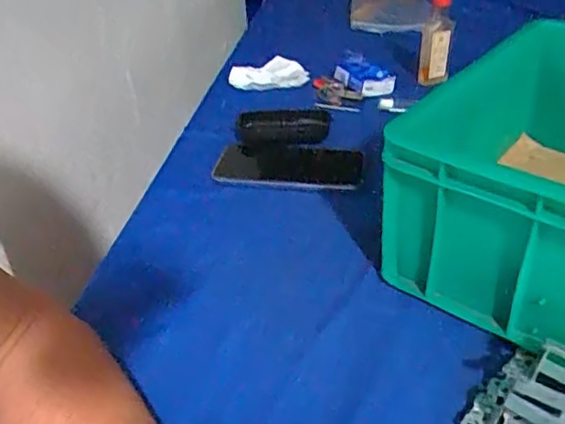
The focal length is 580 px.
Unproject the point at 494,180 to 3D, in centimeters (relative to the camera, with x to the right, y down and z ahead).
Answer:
(13.4, -2.0, 36.9)

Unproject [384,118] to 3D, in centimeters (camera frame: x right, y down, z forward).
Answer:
(12.1, -11.2, 69.3)

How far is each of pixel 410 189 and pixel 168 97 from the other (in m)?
0.846

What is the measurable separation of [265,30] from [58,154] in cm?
51.6

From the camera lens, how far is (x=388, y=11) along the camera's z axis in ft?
2.930

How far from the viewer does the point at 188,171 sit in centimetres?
63.2

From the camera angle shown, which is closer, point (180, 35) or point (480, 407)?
point (480, 407)

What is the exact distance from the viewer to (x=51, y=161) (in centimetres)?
108.9

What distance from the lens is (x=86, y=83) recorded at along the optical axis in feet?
3.607

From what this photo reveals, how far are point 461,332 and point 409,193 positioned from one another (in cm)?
11.7

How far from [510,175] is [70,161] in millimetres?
919

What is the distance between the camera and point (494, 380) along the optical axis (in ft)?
1.340

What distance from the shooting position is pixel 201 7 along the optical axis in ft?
3.736

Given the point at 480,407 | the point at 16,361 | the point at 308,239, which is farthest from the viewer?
the point at 308,239

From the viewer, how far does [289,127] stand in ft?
2.263

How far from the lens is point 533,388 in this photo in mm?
372

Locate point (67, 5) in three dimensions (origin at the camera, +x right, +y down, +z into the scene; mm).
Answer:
(-388, -371, 1049)

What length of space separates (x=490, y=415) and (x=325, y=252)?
0.674ft

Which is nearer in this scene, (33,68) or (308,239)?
(308,239)

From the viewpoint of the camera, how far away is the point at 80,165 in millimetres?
1107

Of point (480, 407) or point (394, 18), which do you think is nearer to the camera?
point (480, 407)

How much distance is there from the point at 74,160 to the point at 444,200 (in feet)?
2.844

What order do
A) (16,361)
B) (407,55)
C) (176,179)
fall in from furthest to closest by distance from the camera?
(407,55) → (176,179) → (16,361)
